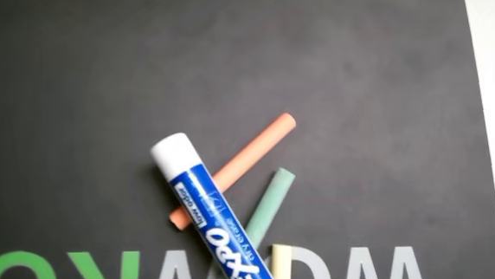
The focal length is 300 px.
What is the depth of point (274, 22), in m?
0.176
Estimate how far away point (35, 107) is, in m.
0.158
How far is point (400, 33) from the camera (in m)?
0.181
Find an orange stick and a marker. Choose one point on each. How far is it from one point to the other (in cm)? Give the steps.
Orange stick: pixel (254, 151), depth ~ 15.4 cm
Marker: pixel (176, 156), depth ~ 13.2 cm
Difference across the image ~ 3.5 cm
Depth difference = 15.4 - 13.2 = 2.2 cm
Total distance = sqrt(difference across the image**2 + depth difference**2) = sqrt(3.5**2 + 2.2**2) = 4.1 cm
